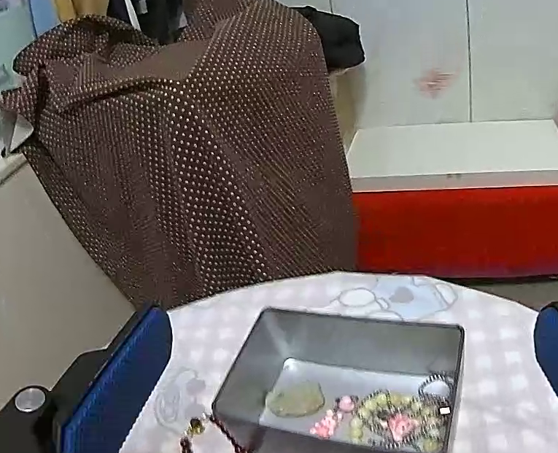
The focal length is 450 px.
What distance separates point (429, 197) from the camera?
1.084m

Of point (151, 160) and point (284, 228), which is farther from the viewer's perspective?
point (284, 228)

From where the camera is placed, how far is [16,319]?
80.9 cm

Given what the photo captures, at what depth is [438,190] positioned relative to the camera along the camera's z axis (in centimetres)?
109.1

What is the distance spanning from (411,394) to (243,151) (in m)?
0.525

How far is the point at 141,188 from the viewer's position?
0.783 metres

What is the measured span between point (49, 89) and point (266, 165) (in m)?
0.475

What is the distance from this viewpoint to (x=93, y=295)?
3.349ft

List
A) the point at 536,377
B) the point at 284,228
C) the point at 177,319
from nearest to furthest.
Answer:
the point at 536,377
the point at 177,319
the point at 284,228

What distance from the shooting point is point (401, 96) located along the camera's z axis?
1.292 m

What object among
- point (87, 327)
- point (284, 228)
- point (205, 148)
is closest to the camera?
point (205, 148)

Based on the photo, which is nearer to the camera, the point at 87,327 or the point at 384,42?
the point at 87,327

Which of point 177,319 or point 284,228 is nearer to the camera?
point 177,319

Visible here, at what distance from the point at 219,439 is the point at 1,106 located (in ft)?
2.612

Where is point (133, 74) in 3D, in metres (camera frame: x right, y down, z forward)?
(-0.255, -0.248, 0.708)

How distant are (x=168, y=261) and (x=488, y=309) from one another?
0.653 m

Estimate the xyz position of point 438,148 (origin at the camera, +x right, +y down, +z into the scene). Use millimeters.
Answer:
(439, -213, 1176)

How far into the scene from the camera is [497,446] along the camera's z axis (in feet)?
0.821

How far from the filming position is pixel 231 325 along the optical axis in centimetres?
41.3

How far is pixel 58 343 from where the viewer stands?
2.979 ft

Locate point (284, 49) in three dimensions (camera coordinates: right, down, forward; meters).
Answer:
(0.003, -0.348, 0.845)

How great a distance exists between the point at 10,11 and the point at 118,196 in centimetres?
51.9

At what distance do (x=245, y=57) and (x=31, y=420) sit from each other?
0.772 metres
